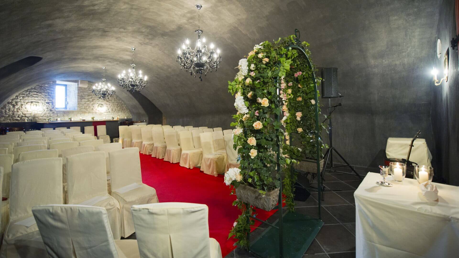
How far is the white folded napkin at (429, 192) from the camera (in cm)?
137.1
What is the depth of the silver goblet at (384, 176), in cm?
179.5
